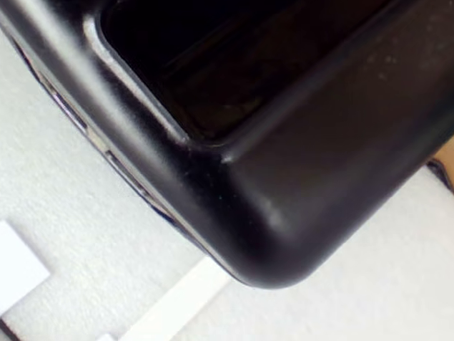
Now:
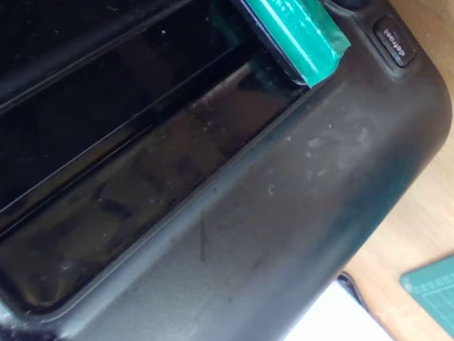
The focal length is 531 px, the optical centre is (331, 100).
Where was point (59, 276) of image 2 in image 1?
[224, 113]
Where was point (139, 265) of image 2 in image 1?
[284, 112]
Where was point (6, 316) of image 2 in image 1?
[185, 139]
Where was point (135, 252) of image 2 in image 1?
[281, 101]
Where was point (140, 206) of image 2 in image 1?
[284, 63]
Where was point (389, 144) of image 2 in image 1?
out of view
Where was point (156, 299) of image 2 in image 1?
[298, 141]
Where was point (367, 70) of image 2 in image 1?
out of view
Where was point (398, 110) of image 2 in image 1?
out of view
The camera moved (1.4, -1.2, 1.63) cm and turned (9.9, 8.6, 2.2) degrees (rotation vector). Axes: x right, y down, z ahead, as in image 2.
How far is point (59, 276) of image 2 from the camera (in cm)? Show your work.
Match in image 1: (224, 113)
Lens distortion: small
Corrected for the turn = (224, 113) rotated by (-9.9, -8.6, -2.2) degrees = (137, 215)
Shift in x = 137 - 59 = 78 px
Pixels from centre = 137 - 331 = -194 px
Depth = (focal length · move right - pixels from centre · move ahead) / shift = (531 · 1.4 - (-194) · 1.63) / 78 = (743.4 - (-316.22)) / 78 = 1059.62 / 78 = 13.6 cm
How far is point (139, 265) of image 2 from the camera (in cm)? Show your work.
Match in image 1: (284, 112)
Lens distortion: small
Corrected for the turn = (284, 112) rotated by (-9.9, -8.6, -2.2) degrees = (202, 210)
Shift in x = 202 - 139 = 63 px
Pixels from centre = 202 - 331 = -129 px
Depth = (focal length · move right - pixels from centre · move ahead) / shift = (531 · 1.4 - (-129) · 1.63) / 63 = (743.4 - (-210.27)) / 63 = 953.67 / 63 = 15.1 cm
